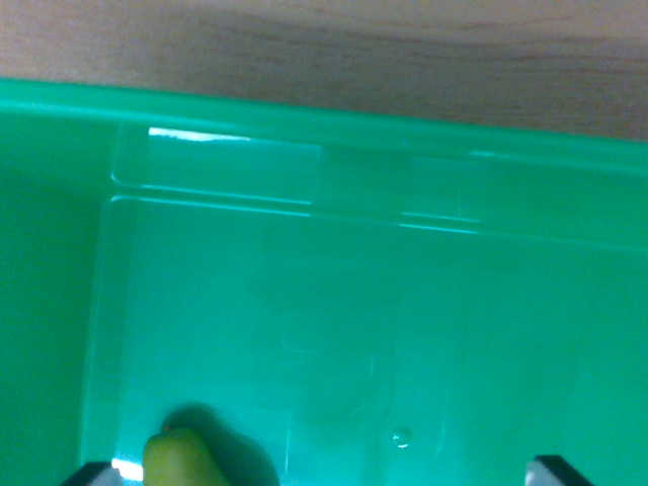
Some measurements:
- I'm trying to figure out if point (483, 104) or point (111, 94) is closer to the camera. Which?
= point (111, 94)
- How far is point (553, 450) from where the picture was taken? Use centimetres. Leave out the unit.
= 33.6
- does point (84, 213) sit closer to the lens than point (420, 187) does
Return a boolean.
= false
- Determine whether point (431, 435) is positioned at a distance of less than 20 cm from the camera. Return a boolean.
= false
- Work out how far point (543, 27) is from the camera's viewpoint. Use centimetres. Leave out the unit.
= 33.1
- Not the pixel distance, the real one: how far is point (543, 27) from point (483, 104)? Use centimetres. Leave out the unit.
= 5.1
